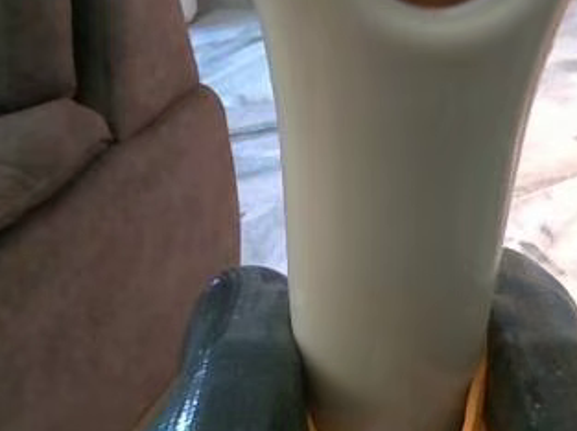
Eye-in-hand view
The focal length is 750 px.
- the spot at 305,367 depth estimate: 7.4 cm.
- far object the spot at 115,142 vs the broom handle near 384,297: The spot at 115,142.
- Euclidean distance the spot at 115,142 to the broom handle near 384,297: 91.7 cm.
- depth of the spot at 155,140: 99.3 cm.
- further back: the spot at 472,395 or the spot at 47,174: The spot at 47,174.
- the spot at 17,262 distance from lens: 82.6 cm.
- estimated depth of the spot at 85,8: 92.7 cm.
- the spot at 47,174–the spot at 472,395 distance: 83.1 cm.
